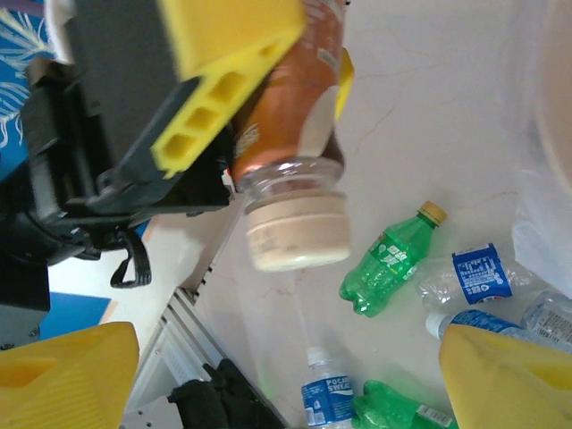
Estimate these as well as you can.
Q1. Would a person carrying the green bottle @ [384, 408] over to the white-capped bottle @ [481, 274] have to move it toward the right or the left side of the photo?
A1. right

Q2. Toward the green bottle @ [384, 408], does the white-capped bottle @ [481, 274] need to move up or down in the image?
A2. down

